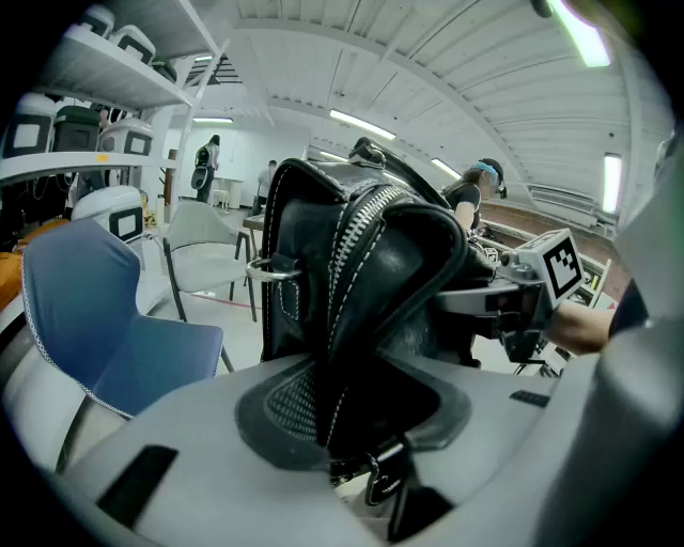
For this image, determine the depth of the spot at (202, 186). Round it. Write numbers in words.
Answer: two hundred fifty-seven centimetres
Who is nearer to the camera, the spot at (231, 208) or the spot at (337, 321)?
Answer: the spot at (337, 321)
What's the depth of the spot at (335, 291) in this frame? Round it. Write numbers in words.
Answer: nine centimetres
